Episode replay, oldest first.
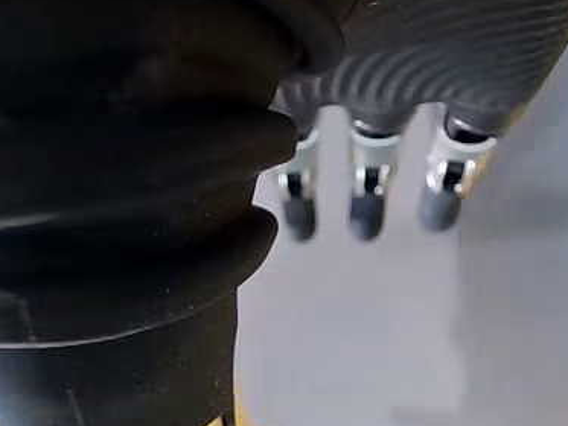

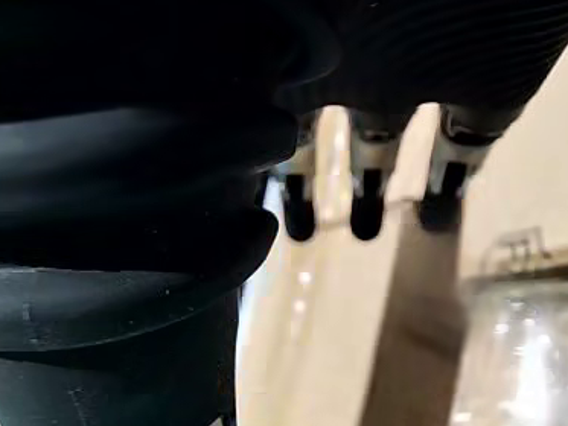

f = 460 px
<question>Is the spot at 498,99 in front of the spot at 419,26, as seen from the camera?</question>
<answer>no</answer>
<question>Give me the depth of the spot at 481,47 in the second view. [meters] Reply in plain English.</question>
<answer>The spot at 481,47 in the second view has a depth from the camera of 0.077 m.</answer>
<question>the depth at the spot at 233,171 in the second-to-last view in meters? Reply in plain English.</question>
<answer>Seen from the camera, the spot at 233,171 in the second-to-last view lies at a depth of 0.067 m.</answer>
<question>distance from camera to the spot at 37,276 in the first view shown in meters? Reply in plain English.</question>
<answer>Along the camera's viewing axis, the spot at 37,276 in the first view shown is 0.061 m out.</answer>
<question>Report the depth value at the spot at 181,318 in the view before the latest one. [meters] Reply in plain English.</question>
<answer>From the lens, the spot at 181,318 in the view before the latest one is about 0.071 m away.</answer>
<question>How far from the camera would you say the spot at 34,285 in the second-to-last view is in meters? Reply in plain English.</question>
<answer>The spot at 34,285 in the second-to-last view is at a depth of 0.061 m.</answer>
